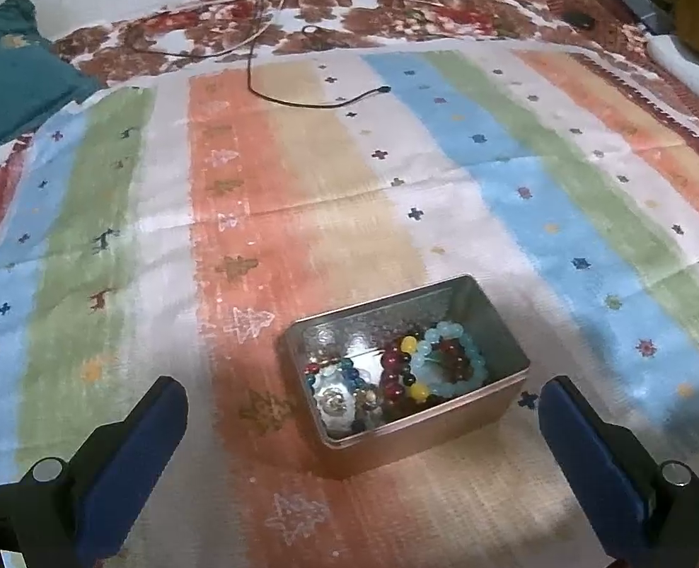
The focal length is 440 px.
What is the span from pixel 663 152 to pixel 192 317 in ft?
2.43

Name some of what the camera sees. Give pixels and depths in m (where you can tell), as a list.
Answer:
- cable [305, 105]
- tin [486, 411]: 0.275 m

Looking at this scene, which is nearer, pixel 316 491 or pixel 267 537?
pixel 267 537

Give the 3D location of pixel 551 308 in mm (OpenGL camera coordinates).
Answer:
(182, -24, -364)

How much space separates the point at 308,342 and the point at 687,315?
38.1 cm

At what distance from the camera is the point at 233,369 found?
1.064 ft

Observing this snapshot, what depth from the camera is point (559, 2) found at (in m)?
0.94

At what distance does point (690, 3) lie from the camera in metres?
0.70

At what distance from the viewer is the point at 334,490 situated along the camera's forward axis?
0.27 m

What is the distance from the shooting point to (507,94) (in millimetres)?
653

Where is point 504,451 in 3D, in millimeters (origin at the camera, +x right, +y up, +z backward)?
(109, -121, -280)

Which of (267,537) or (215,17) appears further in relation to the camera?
(215,17)

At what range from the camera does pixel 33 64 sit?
61.3cm

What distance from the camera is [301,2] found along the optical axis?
0.86 m

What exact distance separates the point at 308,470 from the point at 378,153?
0.38m

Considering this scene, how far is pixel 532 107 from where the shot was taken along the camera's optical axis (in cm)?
62.7

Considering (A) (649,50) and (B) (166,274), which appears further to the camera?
(A) (649,50)

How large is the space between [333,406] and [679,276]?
15.90 inches
